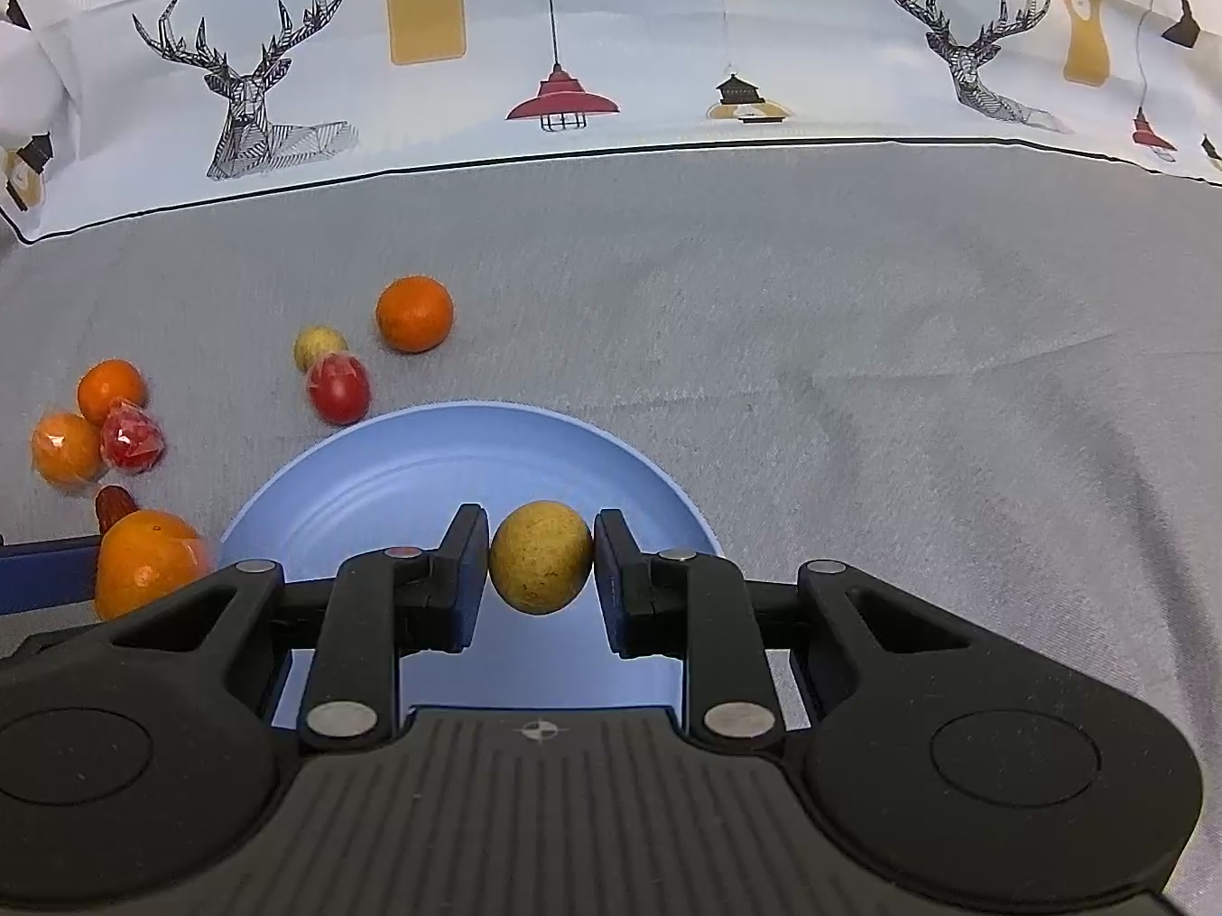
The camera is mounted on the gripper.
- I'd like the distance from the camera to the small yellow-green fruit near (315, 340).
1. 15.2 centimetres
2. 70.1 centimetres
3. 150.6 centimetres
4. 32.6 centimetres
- 4. 32.6 centimetres
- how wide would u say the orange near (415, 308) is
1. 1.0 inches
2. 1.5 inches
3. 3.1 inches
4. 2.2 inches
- 2. 1.5 inches
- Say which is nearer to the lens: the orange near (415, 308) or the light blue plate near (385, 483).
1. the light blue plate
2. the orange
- 1. the light blue plate
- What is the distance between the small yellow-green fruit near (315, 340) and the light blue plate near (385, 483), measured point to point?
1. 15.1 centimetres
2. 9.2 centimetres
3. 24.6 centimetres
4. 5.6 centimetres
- 2. 9.2 centimetres
